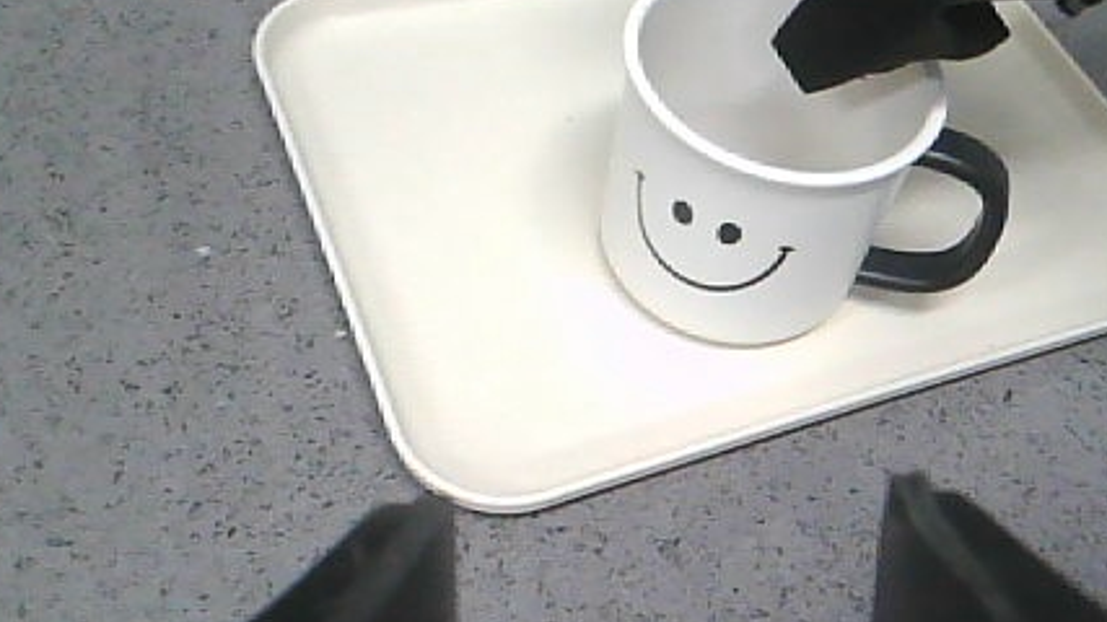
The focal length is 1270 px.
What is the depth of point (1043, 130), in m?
0.497
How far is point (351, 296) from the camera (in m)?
0.391
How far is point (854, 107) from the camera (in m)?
0.398
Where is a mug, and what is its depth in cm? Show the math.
Location: (750, 190)
Edge pixels: (616, 133), (1007, 182)
Apparent size = √((1007 − 616)² + (182 − 133)²) = 394 px
Physical size ≈ 11.7 cm
Distance = focal length × physical size ÷ apparent size = 1270 × 11.7 ÷ 394 = 37.7 cm
